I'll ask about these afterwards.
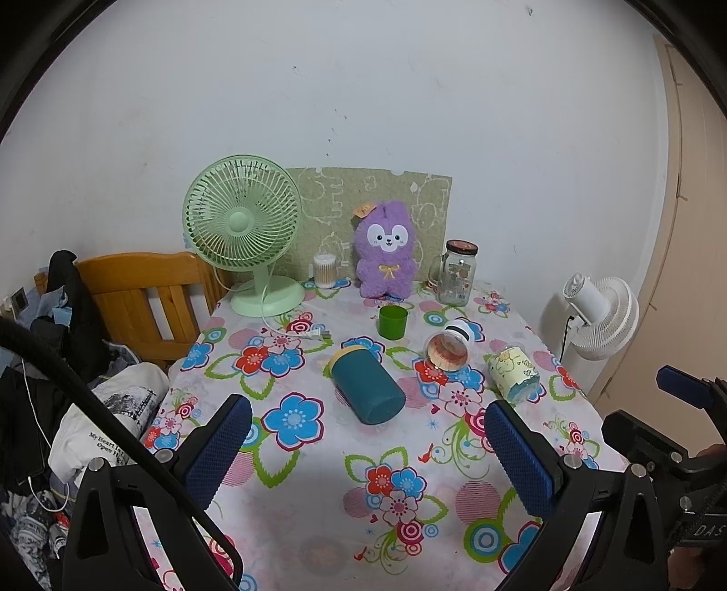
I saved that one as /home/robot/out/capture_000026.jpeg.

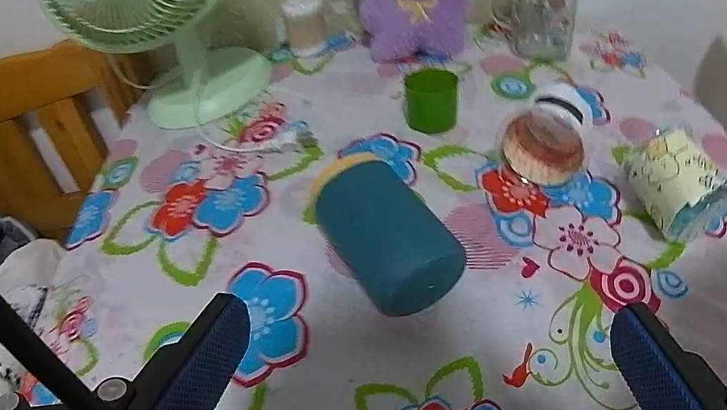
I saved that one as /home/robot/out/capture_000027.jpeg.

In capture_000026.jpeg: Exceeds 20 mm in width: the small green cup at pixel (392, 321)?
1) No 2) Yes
2)
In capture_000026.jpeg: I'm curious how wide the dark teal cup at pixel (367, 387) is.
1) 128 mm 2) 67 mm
2)
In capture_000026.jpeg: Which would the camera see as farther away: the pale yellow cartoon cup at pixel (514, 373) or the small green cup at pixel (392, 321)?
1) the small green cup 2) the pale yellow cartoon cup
1)
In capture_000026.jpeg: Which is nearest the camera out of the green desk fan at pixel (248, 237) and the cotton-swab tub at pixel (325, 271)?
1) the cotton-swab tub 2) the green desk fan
2)
